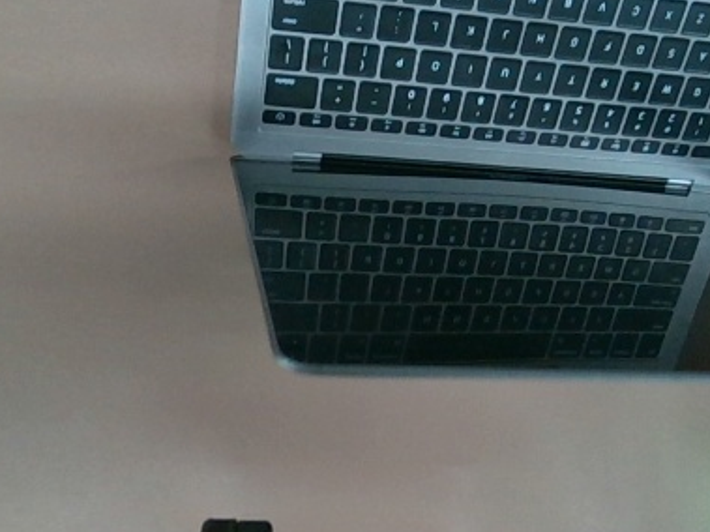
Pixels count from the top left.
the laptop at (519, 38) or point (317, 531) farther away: point (317, 531)
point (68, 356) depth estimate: 40.6 centimeters
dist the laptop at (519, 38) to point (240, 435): 28.4 centimeters
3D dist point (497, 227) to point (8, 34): 24.2 centimeters
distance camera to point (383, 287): 25.2 centimeters
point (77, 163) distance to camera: 35.9 centimeters
